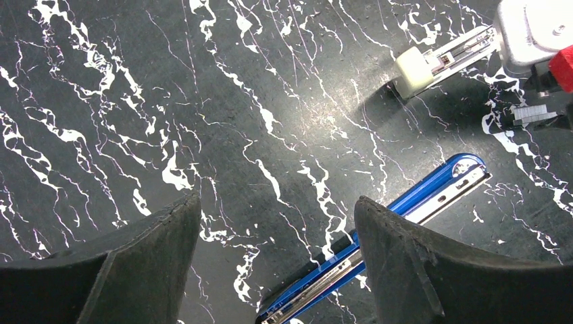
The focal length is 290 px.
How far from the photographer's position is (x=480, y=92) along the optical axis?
0.985ft

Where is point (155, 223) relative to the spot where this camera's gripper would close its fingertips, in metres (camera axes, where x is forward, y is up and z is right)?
(-0.049, -0.003, -0.041)

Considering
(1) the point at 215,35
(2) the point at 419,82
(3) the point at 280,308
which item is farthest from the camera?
(1) the point at 215,35

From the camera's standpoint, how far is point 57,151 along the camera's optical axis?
1.148ft

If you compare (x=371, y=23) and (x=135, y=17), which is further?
(x=135, y=17)

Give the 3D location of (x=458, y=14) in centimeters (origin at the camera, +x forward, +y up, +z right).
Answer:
(30.0, 15.7, 18.5)

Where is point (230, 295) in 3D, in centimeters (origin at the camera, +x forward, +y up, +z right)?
(33.3, -15.0, -5.8)

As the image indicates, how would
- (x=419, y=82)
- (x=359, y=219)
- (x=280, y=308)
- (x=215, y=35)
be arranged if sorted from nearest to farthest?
(x=359, y=219) → (x=419, y=82) → (x=280, y=308) → (x=215, y=35)

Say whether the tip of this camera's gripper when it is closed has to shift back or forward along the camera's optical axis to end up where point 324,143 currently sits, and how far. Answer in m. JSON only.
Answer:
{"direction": "forward", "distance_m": 0.168}

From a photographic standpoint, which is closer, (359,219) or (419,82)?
(359,219)

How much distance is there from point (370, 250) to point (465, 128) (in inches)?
9.82

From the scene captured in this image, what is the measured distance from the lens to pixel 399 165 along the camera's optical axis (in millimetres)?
310

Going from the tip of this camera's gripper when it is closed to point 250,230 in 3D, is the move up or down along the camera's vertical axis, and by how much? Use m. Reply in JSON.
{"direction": "down", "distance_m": 0.056}

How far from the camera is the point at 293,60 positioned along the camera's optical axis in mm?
319

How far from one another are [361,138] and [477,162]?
0.387 feet

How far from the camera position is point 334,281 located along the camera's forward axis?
0.295 metres

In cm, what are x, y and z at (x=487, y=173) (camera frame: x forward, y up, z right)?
(27.4, -0.9, 19.5)

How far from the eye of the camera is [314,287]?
0.298 m

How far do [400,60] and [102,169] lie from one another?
337mm

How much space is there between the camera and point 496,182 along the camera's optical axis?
30.1 cm

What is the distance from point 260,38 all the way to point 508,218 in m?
0.326

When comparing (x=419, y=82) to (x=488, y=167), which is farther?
(x=488, y=167)

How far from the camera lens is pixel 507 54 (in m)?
0.157

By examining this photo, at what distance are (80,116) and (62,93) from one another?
0.118ft

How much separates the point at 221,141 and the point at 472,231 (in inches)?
11.29

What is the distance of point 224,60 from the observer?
12.85 inches

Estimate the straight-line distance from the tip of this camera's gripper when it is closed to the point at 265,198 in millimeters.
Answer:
178
